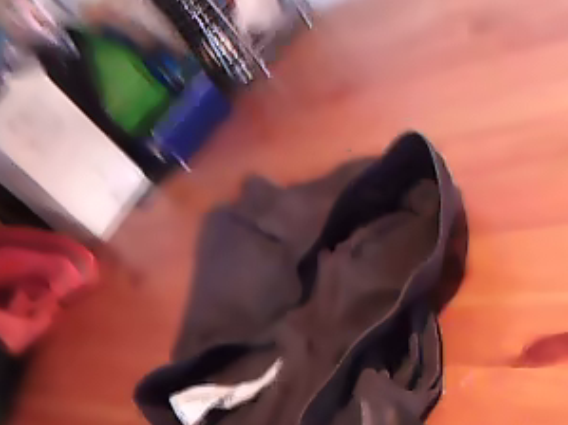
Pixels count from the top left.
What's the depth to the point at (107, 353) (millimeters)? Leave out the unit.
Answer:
712
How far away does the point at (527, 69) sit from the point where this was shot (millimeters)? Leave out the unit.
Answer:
614
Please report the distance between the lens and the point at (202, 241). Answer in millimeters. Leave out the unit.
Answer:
667
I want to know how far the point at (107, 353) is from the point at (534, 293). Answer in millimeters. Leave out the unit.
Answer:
394
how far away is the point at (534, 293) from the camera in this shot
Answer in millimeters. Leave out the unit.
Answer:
437
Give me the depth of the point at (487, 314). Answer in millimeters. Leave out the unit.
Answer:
450
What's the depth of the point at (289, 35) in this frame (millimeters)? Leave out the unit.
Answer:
1017
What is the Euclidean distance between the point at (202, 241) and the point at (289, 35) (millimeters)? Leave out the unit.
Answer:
425
